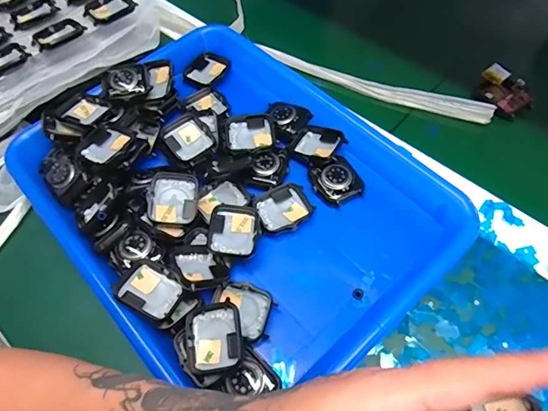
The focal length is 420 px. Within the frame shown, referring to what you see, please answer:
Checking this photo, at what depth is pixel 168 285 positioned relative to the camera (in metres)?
0.304

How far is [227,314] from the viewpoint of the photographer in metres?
0.285

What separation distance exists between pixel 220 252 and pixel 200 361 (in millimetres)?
78

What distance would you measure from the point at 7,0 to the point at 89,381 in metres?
0.416

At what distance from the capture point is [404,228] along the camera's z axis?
13.13 inches

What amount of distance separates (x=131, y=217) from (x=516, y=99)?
0.360 meters

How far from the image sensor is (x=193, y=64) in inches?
16.86

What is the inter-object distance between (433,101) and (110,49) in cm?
32.4

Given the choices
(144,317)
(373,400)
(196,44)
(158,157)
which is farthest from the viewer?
(196,44)

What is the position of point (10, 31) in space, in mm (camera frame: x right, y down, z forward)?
(-261, -172, 415)

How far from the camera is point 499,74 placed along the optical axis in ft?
1.336

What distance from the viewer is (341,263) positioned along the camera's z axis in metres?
0.329

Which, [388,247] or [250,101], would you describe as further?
[250,101]

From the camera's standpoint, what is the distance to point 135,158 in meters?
0.355

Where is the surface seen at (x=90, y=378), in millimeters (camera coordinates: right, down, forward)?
(-99, 93, 228)

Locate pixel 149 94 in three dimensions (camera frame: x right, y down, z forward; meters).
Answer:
(-0.115, -0.103, 0.391)

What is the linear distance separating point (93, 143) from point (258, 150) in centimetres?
14.0

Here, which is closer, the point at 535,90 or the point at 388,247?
the point at 388,247

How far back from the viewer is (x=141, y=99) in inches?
15.29

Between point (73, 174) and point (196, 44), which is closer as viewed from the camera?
point (73, 174)

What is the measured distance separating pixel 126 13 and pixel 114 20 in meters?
0.014

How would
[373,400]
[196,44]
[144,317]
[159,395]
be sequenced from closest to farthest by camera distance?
[373,400] < [159,395] < [144,317] < [196,44]

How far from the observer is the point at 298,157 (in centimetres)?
37.0
